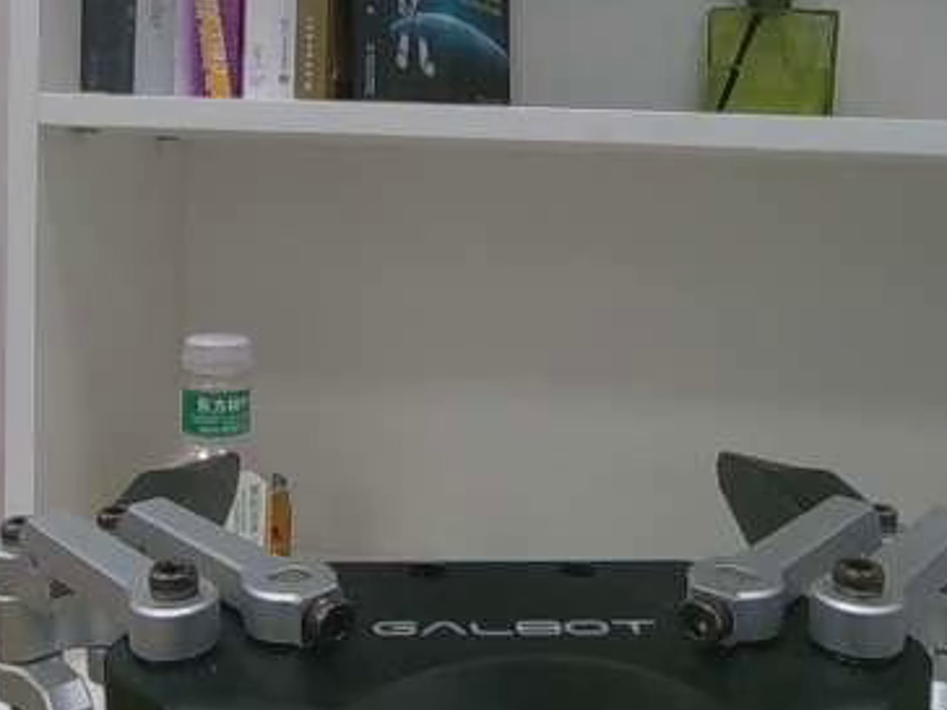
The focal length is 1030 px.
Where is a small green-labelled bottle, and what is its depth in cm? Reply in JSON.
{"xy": [768, 55], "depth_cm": 73.0}
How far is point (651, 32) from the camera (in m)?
0.773
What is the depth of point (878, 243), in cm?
76.3
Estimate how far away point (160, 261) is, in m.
0.780
